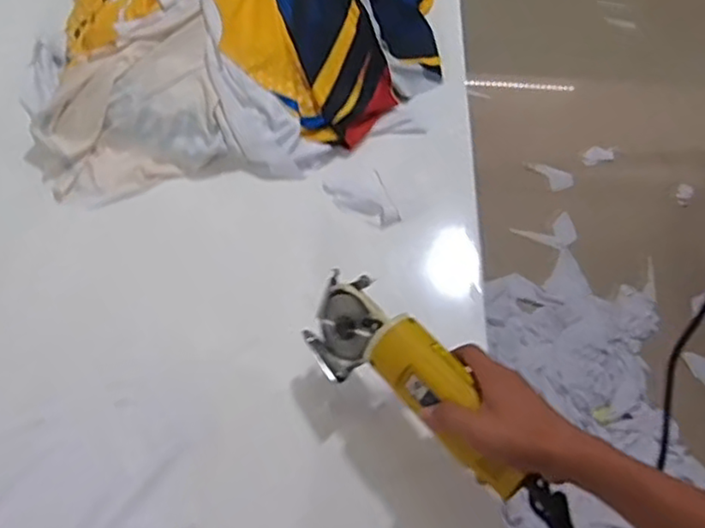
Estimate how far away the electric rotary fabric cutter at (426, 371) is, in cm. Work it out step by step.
Opposite edges: (319, 305), (523, 484)
Physical span across the view ≈ 24.7 cm
Span in the image = √((523 − 319)² + (484 − 305)²) = 271 px
Focal length ≈ 680 px
Distance = focal length × physical span ÷ span in the image = 680 × 24.7 ÷ 271 = 62.0 cm
